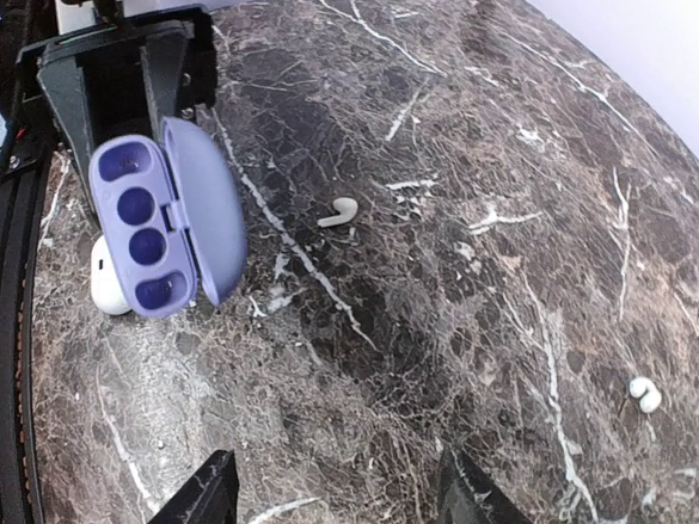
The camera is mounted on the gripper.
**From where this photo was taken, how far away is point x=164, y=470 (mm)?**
203 mm or so.

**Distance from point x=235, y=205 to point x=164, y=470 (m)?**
That's roughly 0.178 m.

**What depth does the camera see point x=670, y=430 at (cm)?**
About 21.4 cm.

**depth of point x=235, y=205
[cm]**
That's 12.1 cm.

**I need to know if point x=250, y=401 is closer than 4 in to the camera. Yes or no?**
no

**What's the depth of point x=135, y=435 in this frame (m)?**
That's 0.212 m.

